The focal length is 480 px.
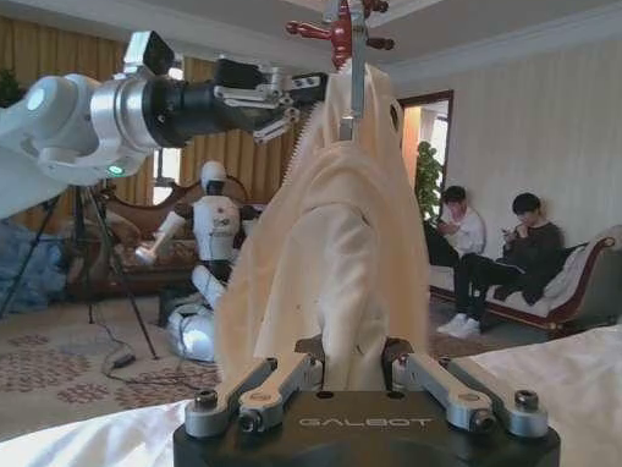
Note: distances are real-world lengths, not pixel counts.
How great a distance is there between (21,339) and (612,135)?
4.205 m

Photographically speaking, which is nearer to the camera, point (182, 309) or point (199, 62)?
point (182, 309)

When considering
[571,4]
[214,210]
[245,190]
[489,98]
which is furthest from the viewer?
[245,190]

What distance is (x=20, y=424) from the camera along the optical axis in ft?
6.117

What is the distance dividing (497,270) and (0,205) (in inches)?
138.63

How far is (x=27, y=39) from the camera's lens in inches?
169.64

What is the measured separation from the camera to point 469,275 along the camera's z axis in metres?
3.604

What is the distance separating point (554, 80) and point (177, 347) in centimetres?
355.3

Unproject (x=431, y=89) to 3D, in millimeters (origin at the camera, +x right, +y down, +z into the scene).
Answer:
(1296, -1539, 5087)

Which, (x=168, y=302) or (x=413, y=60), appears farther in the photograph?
(x=413, y=60)

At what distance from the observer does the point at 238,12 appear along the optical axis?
4.303 metres

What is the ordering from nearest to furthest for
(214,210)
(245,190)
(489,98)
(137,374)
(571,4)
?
(137,374) → (214,210) → (571,4) → (489,98) → (245,190)

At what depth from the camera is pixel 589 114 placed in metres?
3.617

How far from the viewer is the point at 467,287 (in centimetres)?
362.1

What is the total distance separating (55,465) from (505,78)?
4559mm

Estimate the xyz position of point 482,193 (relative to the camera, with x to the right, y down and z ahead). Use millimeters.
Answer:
(1621, -378, 4481)

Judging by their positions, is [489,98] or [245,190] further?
[245,190]

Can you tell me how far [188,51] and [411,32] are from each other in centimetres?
220.6

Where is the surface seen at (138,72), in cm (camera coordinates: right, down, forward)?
(-16.8, -15.7, 47.1)

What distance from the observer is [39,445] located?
624mm

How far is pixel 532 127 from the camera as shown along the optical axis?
4.046 metres

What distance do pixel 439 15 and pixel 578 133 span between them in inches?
57.92

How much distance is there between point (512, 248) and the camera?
3827 mm
